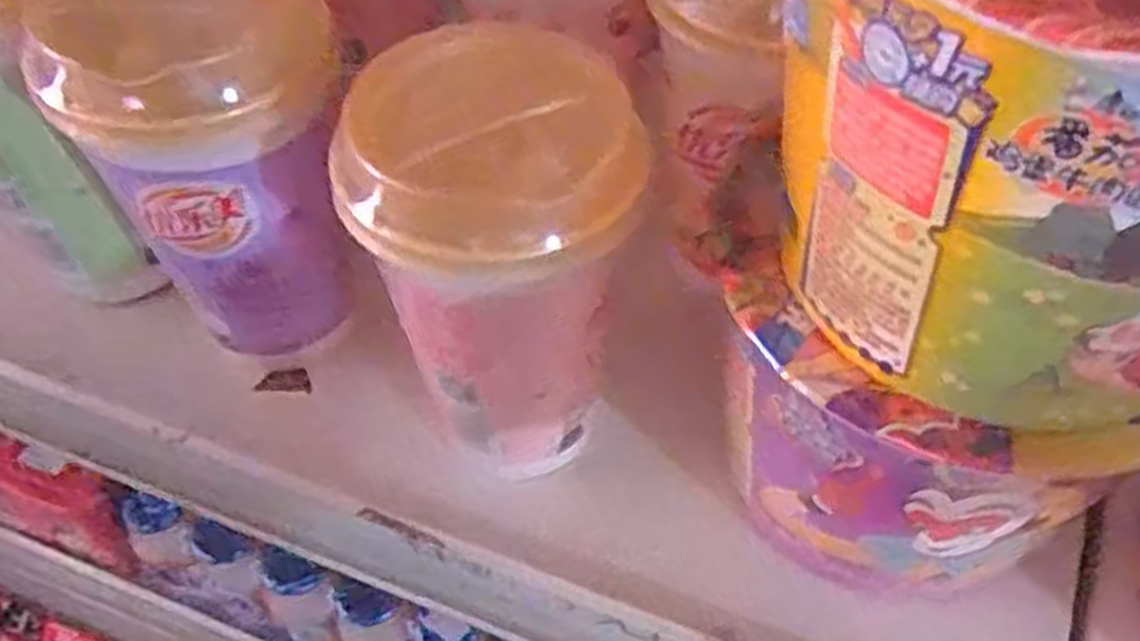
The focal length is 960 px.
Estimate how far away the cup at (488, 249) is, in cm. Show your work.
Opposite edges: (500, 21), (500, 471)
Real size ≈ 13.3 cm
Size in the image = 471 - 21 = 450 px
Distance from the camera = focal length · real size / size in the image = 960 · 13.3 / 450 = 28.4 cm
